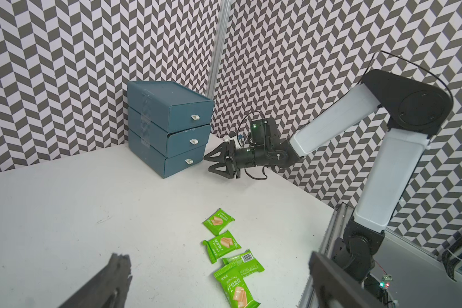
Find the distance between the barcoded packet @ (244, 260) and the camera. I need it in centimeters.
about 42.1cm
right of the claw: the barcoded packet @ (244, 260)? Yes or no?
yes
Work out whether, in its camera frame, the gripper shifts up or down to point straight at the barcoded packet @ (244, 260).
down
